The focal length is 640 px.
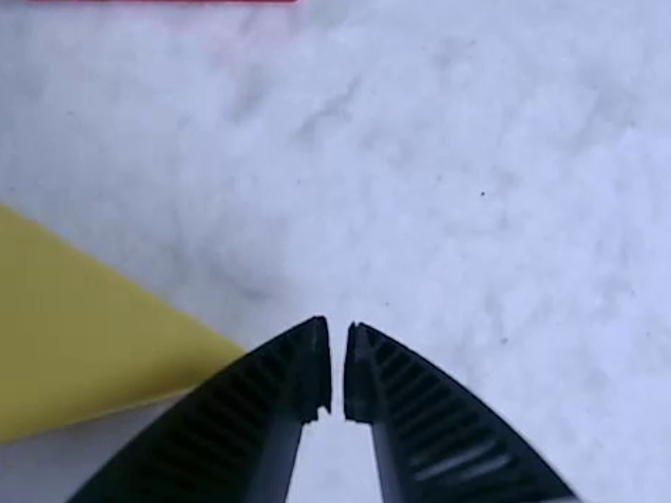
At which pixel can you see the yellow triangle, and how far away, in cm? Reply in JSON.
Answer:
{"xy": [31, 328], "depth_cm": 13.6}

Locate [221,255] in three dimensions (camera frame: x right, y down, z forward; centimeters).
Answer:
(-2.7, 0.1, 15.4)

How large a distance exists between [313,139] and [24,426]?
0.09m

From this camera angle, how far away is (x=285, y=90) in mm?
168

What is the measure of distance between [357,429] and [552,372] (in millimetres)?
56

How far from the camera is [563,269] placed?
176mm

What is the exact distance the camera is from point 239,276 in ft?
0.51

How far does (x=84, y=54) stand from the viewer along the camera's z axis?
15.7cm

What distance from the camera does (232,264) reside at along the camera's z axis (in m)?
0.15

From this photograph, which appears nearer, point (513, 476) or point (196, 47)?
point (513, 476)

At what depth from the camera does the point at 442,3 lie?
0.19m

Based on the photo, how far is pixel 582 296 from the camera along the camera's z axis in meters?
0.18

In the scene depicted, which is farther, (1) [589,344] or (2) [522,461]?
(1) [589,344]

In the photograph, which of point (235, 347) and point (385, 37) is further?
point (385, 37)

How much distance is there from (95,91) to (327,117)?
56 millimetres

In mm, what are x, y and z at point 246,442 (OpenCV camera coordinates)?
(-13, 29, 99)

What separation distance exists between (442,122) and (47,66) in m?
0.10

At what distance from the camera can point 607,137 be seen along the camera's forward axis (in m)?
0.19
